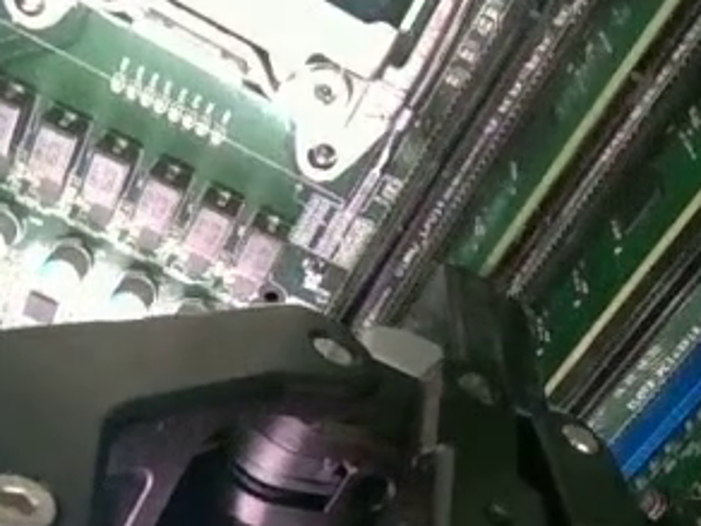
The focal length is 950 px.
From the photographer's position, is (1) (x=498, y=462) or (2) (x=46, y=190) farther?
(2) (x=46, y=190)

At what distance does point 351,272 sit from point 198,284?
0.102ft

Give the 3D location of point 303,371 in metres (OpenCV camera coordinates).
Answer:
(-0.005, 0.012, 0.108)

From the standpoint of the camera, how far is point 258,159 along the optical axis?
17.8cm

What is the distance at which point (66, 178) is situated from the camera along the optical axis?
0.183 metres

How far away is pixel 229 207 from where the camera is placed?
7.20 inches

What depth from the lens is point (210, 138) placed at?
178 mm

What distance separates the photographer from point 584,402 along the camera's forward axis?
193 mm

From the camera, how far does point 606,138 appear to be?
0.169m

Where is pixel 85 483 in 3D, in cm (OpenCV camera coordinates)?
(-2.1, 1.8, 7.6)

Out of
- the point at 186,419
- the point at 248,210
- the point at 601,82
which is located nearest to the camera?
the point at 186,419

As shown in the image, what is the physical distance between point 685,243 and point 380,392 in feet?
0.271

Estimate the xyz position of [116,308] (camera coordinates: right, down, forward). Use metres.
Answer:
(-0.046, 0.009, 0.189)

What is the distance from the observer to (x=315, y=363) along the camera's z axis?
0.110m

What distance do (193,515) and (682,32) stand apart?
113mm

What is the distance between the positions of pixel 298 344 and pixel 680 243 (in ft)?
0.301

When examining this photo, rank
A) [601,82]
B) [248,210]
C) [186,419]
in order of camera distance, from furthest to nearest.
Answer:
1. [248,210]
2. [601,82]
3. [186,419]

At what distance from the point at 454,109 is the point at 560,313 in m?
0.045

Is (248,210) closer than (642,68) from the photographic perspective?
No

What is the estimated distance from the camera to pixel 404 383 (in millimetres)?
122

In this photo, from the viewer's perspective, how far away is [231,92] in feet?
0.567

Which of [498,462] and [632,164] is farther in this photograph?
[632,164]

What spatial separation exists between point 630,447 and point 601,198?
0.179 feet
